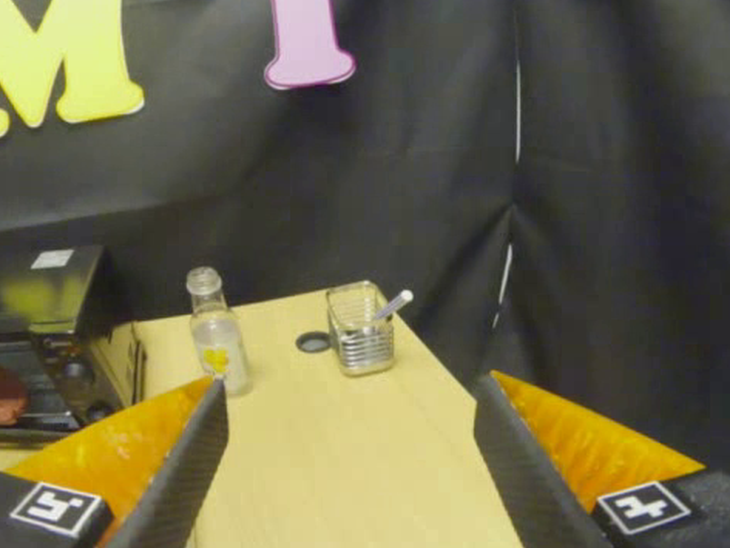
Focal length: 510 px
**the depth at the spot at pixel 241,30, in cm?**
69.0 centimetres.

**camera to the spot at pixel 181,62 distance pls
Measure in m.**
0.687 metres.

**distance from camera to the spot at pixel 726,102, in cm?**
49.2 centimetres.

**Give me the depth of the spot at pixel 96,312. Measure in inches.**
19.2 inches.

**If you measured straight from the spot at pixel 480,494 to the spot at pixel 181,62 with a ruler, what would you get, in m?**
0.793 metres.

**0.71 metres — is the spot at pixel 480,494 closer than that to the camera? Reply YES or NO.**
YES.

